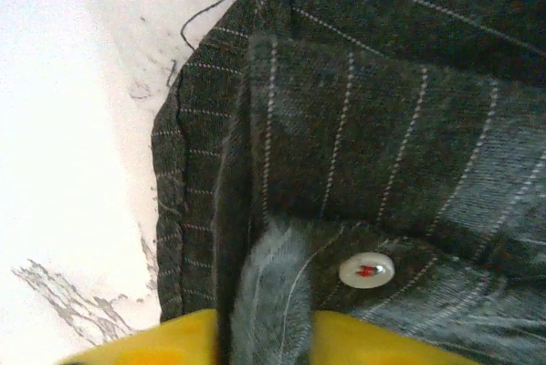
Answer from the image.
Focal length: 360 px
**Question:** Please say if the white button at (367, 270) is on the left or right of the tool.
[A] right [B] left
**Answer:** [A]

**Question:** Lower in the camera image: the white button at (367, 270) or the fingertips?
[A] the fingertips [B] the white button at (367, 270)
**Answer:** [A]

